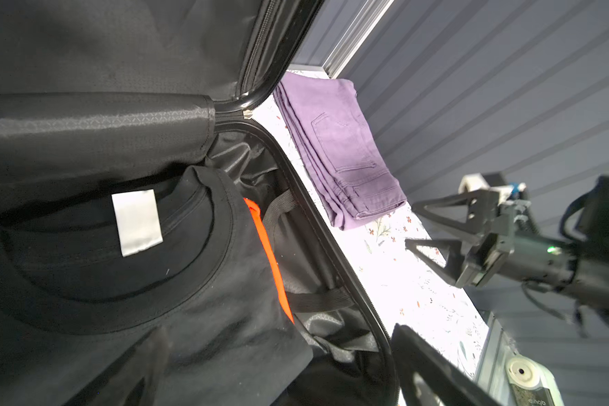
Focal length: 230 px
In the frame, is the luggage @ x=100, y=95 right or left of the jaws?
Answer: Left.
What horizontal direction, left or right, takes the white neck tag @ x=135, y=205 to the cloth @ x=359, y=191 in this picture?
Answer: Right.
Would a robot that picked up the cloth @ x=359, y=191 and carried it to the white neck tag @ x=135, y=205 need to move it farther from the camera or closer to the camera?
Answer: Closer.
